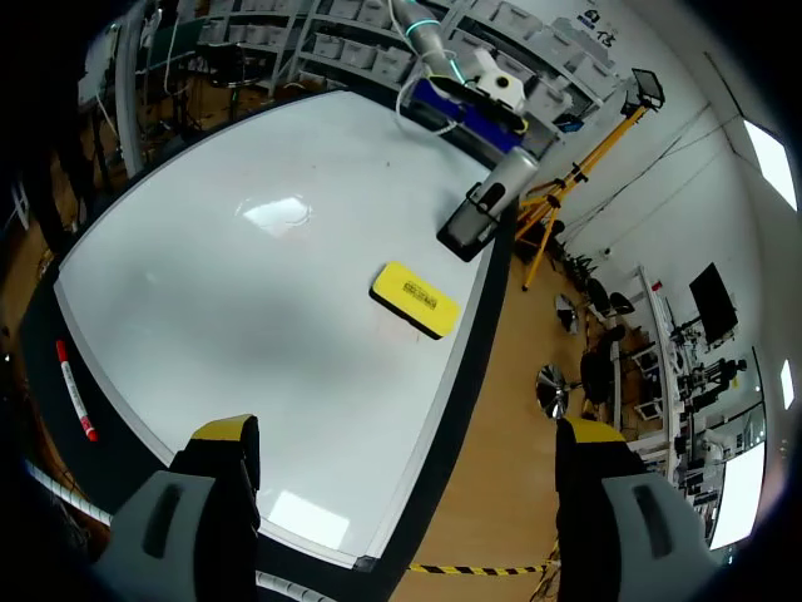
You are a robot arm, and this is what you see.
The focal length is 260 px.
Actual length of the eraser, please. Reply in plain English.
Around 115 mm long.
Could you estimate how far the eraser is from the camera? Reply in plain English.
About 317 mm.
